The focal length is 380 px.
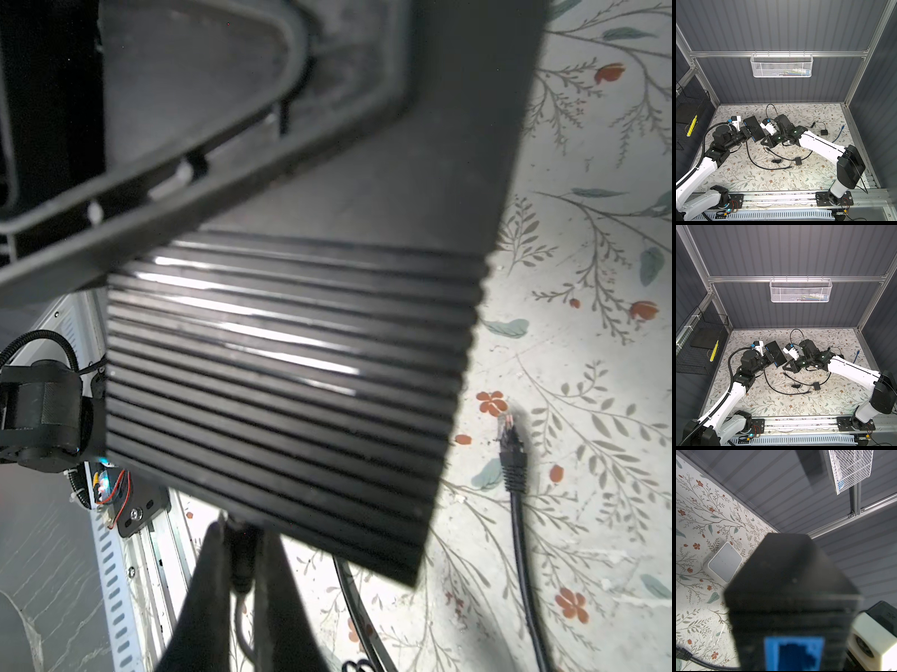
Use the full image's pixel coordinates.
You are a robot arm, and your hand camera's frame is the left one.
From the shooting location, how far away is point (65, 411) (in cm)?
29.2

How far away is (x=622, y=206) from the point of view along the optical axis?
0.952 feet

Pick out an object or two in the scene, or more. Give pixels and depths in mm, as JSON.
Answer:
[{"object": "small black plug", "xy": [242, 559], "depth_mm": 82}, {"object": "ethernet plug", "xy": [509, 436], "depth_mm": 265}]

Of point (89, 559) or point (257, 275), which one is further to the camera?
point (89, 559)

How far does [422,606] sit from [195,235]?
0.919ft

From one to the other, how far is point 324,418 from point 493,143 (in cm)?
4.2

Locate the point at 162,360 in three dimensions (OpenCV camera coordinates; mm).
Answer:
(-33, 4, 66)

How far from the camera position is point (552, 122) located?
0.322 metres

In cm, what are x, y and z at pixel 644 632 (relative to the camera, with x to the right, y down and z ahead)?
(14.5, 13.6, 23.3)

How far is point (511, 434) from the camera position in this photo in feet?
0.867

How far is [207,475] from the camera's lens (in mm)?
68

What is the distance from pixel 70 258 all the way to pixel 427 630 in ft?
0.959

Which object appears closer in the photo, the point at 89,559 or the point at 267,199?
the point at 267,199

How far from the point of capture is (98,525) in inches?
14.90

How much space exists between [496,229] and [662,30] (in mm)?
369

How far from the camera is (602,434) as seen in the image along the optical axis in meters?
0.260

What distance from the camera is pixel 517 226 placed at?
310 mm

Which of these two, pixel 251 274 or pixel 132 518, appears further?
pixel 132 518
